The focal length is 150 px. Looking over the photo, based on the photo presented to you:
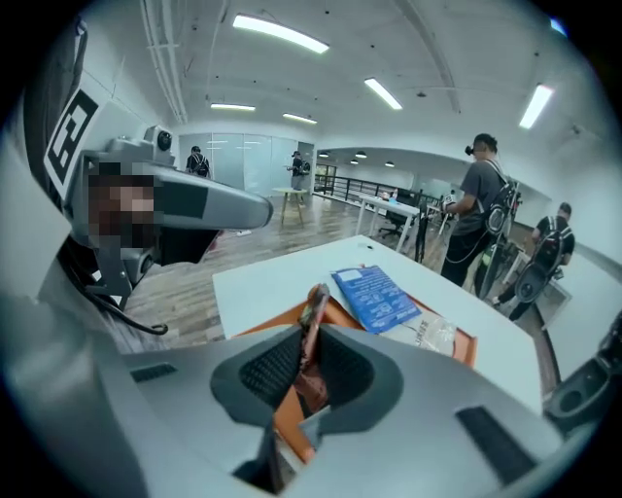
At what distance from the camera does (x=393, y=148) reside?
3.38m

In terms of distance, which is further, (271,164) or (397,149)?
(271,164)

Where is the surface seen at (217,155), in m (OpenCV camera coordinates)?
(-3.001, -3.061, 3.631)

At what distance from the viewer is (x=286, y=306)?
0.899 feet

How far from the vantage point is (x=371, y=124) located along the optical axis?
3430 mm

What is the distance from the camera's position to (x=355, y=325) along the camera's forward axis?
0.570 ft

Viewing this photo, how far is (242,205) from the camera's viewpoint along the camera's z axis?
0.285 feet

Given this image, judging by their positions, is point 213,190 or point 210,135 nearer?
point 213,190

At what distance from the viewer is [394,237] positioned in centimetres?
275.5

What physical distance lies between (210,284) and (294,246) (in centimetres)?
121.0

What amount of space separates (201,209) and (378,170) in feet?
18.64

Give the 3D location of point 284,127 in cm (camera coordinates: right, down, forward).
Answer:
(-103.5, -450.9, 432.4)

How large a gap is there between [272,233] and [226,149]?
3.84 m

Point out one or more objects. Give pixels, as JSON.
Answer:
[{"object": "small packet", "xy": [315, 312]}]

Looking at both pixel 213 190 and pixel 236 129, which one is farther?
pixel 236 129

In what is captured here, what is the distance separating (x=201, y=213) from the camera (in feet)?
0.24

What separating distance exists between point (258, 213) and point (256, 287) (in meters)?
0.25

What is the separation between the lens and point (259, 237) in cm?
226.4
